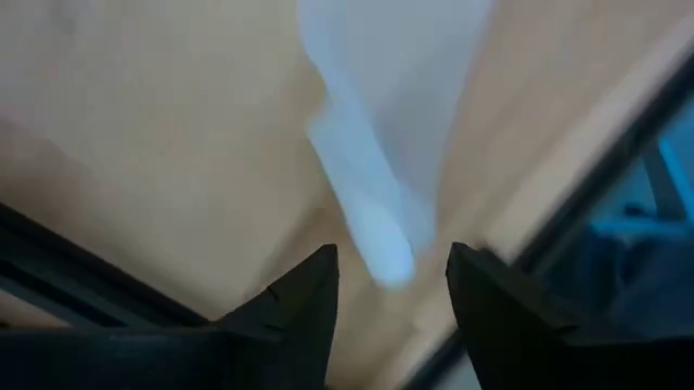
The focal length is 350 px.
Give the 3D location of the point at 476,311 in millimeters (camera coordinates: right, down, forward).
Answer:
(29, 26, 80)

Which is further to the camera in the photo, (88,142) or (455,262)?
(88,142)

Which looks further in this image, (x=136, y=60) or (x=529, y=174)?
(x=529, y=174)

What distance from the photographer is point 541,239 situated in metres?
0.178

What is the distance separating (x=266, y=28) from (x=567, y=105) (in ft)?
0.458

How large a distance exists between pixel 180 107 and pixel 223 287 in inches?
3.39

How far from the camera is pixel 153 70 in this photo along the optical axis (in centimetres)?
14.6

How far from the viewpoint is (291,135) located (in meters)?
0.156

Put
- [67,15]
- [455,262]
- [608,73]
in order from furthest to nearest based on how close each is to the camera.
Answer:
[608,73], [67,15], [455,262]

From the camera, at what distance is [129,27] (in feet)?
0.465

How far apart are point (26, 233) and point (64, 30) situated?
8.6cm

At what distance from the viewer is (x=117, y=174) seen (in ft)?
0.508

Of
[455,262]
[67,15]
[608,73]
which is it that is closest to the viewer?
[455,262]

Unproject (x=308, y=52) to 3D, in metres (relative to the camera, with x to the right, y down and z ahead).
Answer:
(-0.018, -0.062, 0.148)

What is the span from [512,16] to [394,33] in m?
0.052

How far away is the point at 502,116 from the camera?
0.527 feet

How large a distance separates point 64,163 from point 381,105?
141 mm

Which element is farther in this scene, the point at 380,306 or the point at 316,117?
the point at 380,306

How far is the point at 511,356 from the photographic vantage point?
6.6cm

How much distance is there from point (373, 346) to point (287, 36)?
15.5 centimetres

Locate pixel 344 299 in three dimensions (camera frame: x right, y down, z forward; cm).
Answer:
(-0.3, 5.1, 17.7)

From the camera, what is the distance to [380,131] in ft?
0.519

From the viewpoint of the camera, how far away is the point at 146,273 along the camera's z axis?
166 mm
